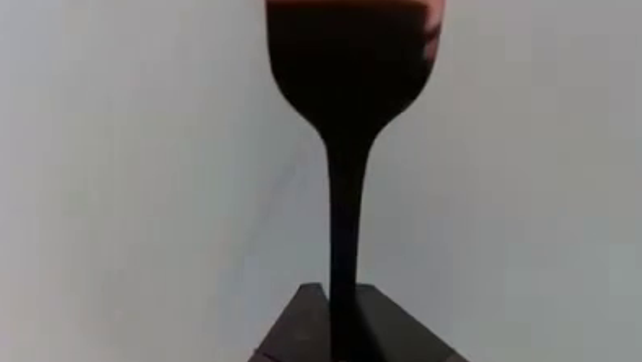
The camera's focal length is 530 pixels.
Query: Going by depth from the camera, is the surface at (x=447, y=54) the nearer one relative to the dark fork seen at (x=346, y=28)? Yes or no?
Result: no
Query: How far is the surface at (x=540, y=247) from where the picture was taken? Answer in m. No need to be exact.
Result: around 0.14 metres
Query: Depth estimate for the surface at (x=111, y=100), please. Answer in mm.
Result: around 130 millimetres
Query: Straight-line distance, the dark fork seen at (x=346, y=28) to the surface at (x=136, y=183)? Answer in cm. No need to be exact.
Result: around 8 centimetres
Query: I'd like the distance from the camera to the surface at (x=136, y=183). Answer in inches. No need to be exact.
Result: around 5 inches
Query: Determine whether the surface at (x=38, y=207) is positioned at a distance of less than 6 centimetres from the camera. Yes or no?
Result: no
